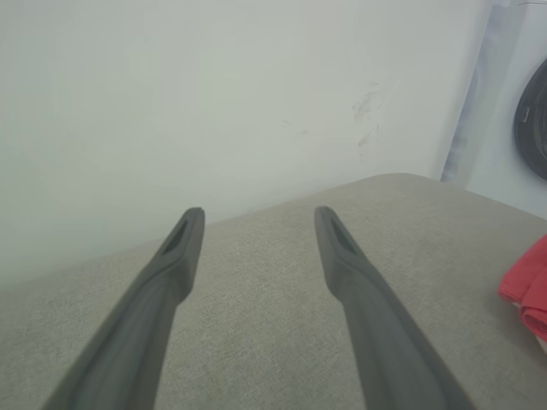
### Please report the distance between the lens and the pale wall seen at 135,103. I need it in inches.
about 16 in

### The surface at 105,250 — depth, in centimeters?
about 47 cm

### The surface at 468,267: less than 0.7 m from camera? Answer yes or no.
yes

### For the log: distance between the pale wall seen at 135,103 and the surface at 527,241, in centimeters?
about 59 cm

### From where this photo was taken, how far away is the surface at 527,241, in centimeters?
about 36 cm

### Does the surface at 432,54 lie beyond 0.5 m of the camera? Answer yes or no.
yes

